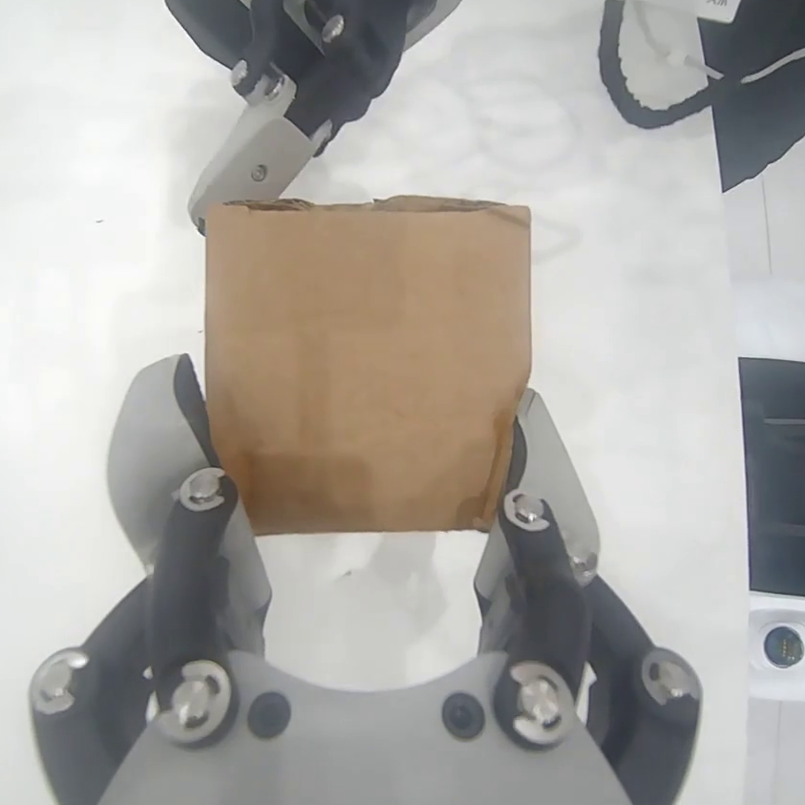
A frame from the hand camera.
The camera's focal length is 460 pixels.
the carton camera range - 4.6 inches
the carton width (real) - 3.4 inches
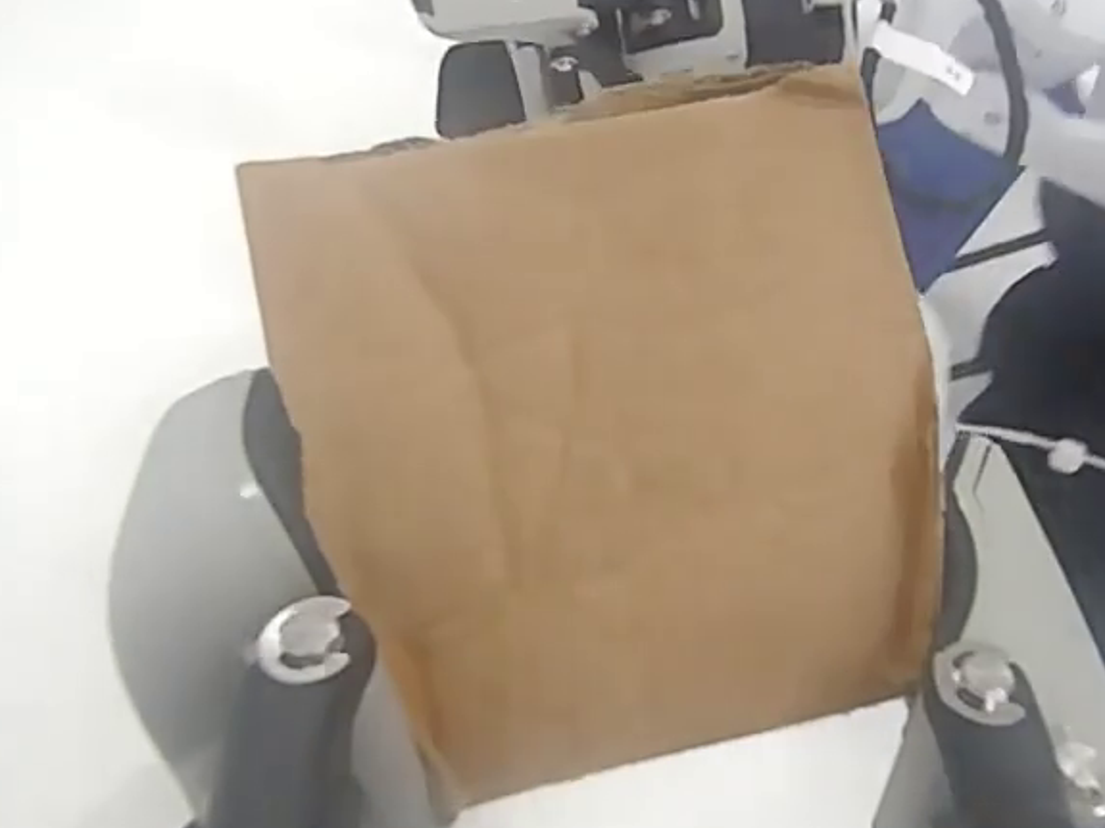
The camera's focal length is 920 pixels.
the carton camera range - 4.5 inches
